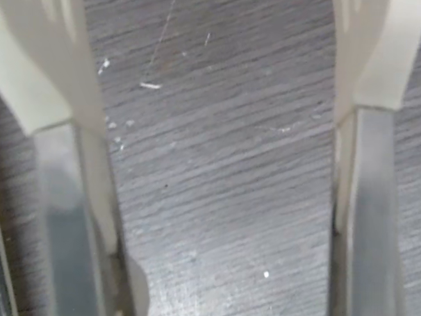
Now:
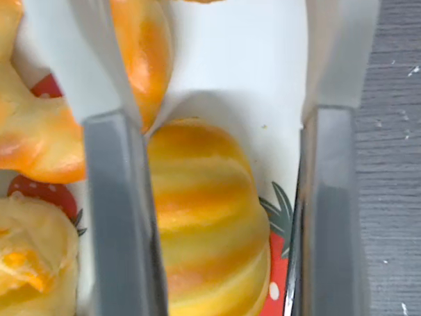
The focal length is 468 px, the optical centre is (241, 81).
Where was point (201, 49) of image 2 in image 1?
out of view
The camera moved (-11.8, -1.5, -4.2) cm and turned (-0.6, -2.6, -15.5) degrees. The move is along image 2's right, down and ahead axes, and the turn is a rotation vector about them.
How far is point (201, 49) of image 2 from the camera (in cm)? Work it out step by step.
In image 1: out of view, so can't triangulate
Depth: about 21.5 cm
